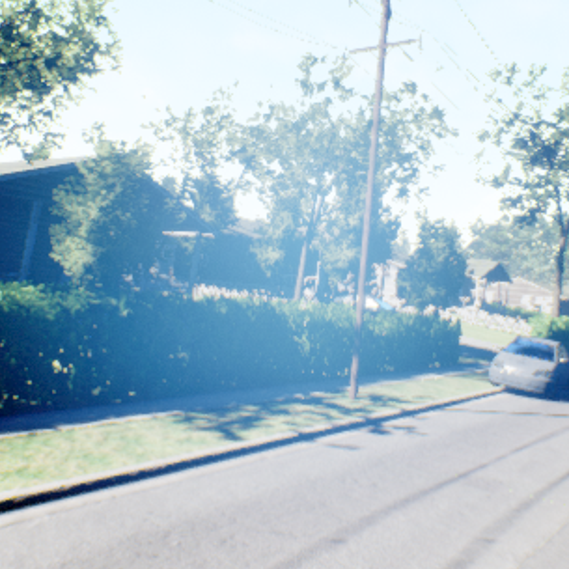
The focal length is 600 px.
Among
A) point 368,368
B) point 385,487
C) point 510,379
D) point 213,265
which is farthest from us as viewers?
point 213,265

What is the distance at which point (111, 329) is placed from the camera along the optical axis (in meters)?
12.0

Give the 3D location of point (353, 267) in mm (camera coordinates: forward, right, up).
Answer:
(31210, 3643, 1036)

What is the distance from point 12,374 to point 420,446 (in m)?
7.05

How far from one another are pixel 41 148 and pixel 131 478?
6415cm

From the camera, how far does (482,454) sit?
11167 mm

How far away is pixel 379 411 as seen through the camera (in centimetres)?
1362

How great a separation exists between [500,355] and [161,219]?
37.5 feet

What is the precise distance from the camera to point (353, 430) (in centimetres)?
1218

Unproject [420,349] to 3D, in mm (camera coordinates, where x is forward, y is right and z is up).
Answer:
(23173, 5196, -2295)

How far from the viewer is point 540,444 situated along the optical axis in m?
12.3

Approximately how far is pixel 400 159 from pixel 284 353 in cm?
905

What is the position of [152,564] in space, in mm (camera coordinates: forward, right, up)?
(6049, -1164, -2428)

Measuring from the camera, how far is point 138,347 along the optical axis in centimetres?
1270

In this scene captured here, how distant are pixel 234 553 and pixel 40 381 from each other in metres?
5.82

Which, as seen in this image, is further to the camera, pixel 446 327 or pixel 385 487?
pixel 446 327

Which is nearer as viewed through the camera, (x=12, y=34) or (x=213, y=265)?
(x=12, y=34)

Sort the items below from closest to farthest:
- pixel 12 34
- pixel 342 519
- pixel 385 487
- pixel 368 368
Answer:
1. pixel 342 519
2. pixel 385 487
3. pixel 12 34
4. pixel 368 368

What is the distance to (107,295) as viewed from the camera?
12390 millimetres

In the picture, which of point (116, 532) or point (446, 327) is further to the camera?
point (446, 327)

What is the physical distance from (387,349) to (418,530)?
13147mm

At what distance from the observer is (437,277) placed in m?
28.3

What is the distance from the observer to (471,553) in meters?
6.86
